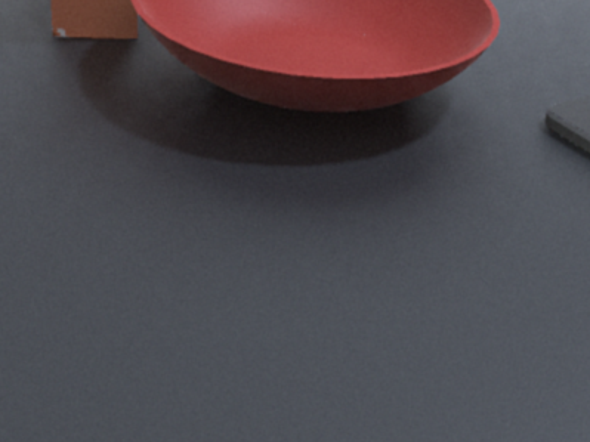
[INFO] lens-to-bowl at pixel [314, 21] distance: 59.3 centimeters.
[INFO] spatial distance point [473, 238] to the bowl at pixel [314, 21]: 19.5 centimeters.
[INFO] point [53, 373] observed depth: 36.1 centimeters.
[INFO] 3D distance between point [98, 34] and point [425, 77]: 17.3 centimeters.
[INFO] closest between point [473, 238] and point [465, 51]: Point [473, 238].
